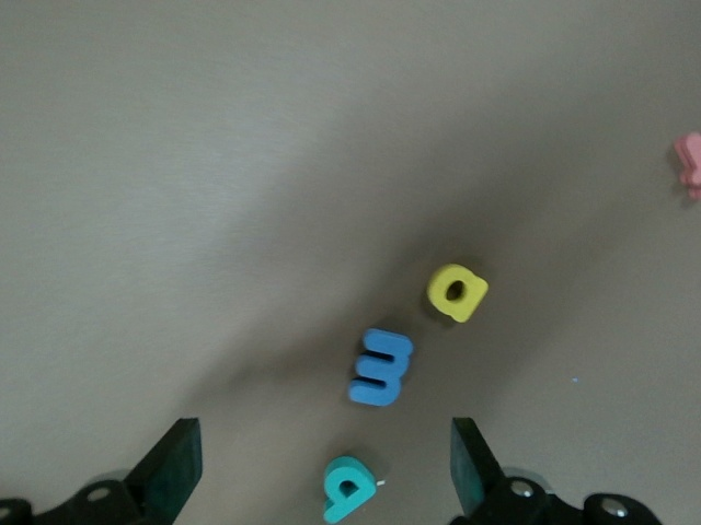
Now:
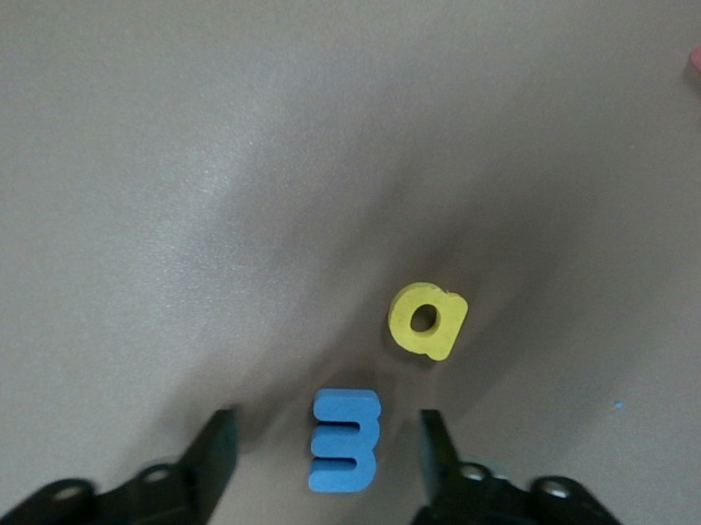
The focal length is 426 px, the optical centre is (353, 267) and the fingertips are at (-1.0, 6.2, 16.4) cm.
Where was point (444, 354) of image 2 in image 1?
[464, 319]
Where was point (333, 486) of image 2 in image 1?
[367, 399]
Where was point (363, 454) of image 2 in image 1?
[392, 379]
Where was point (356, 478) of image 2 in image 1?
[384, 396]
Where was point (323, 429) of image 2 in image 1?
[366, 357]
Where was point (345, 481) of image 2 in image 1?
[376, 397]
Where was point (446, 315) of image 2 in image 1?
[471, 291]
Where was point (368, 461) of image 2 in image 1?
[395, 385]
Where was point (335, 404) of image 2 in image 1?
[379, 340]
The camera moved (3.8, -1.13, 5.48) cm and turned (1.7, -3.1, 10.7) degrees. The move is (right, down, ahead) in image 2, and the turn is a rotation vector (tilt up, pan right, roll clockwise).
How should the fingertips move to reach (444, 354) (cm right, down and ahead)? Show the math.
Match in image 1: (464, 319)
Lens distortion: small
With the camera's turn undone = (464, 319) rotated by (-1.7, 3.1, -10.7) degrees = (498, 309)
Disparity in x = 498 - 444 = 54 px
Pixels from centre = 498 - 353 = 145 px
Depth = (focal length * move right - pixels from centre * move ahead) / disparity = (426 * 3.8 - 145 * 5.48) / 54 = (1618.8 - 794.6) / 54 = 824.2 / 54 = 15.3 cm
Right of the camera = (x - centre x) * depth / focal length = (444 - 353) * 15.3 / 426 = 3.3 cm
Down from the camera = (y - centre y) * depth / focal length = (354 - 267) * 15.3 / 426 = 3.1 cm
From the fingertips = (right, down, depth) - fingertips = (3.3, 3.1, 15.3) - (-1.0, 6.2, 16.4) = (4.3, -3.1, -1.1) cm
Between the fingers? no
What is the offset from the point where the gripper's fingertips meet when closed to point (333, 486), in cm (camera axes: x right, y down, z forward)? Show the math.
Match in image 1: (367, 399)
Lens distortion: small
With the camera's turn undone = (367, 399) rotated by (-1.7, 3.1, -10.7) degrees = (416, 406)
Disparity in x = 416 - 333 = 83 px
Pixels from centre = 416 - 353 = 63 px
Depth = (focal length * move right - pixels from centre * move ahead) / disparity = (426 * 3.8 - 63 * 5.48) / 83 = (1618.8 - 345.24) / 83 = 1273.56 / 83 = 15.3 cm
Right of the camera = (x - centre x) * depth / focal length = (333 - 353) * 15.3 / 426 = -0.7 cm
Down from the camera = (y - centre y) * depth / focal length = (486 - 267) * 15.3 / 426 = 7.9 cm
From the fingertips = (right, down, depth) - fingertips = (-0.7, 7.9, 15.3) - (-1.0, 6.2, 16.4) = (0.3, 1.7, -1.1) cm
Between the fingers? maybe
